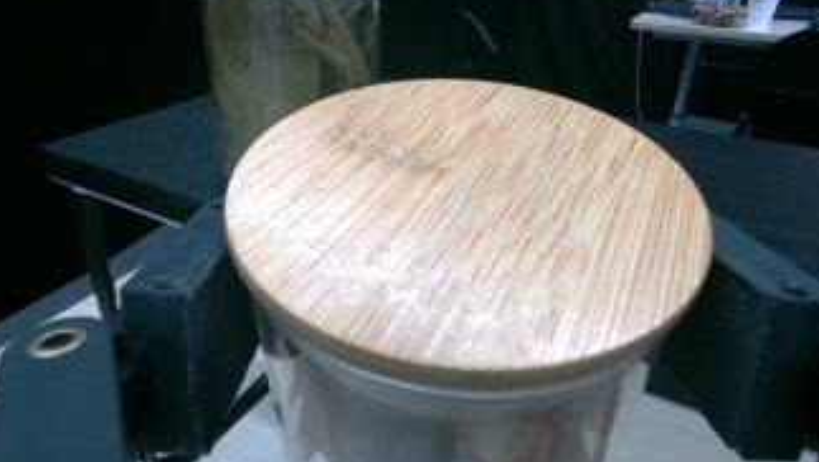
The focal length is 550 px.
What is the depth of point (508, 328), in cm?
5.1
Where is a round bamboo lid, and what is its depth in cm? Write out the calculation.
Pixel: (470, 229)
Endpoints: (229, 233), (711, 233)
Size in pixels = 711 - 229 = 482 px
True size ≈ 5.3 cm
Distance = focal length * true size / size in pixels = 550 * 5.3 / 482 = 6.0 cm
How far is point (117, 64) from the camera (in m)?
1.237
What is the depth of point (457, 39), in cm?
160.5
